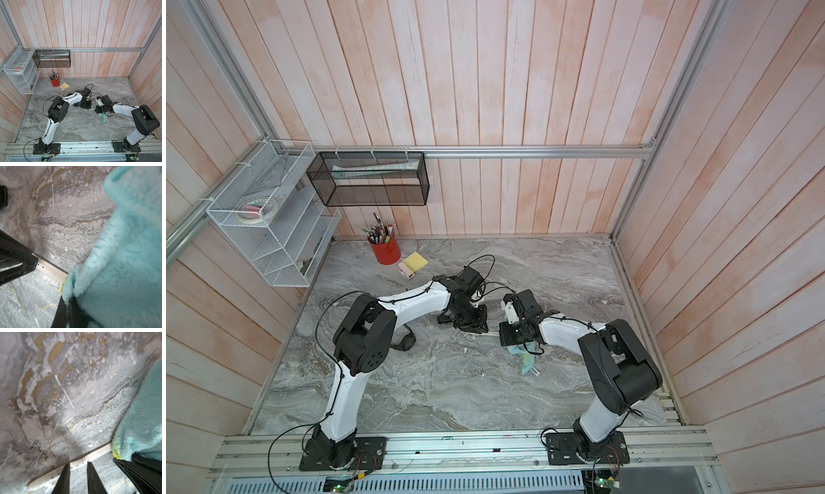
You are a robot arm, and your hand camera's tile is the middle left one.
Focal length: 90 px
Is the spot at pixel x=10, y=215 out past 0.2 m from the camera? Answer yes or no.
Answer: no
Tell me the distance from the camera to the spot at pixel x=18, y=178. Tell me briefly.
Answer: Looks like 0.12 m.
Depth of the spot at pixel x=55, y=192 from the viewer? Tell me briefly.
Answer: Estimated at 0.10 m.
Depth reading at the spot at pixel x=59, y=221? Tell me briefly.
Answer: Estimated at 0.10 m.
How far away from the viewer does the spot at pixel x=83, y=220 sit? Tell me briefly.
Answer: It's about 0.10 m away.
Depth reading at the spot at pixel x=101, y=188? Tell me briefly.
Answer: 0.09 m, roughly.
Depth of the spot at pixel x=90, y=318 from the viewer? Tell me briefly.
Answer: About 0.08 m.
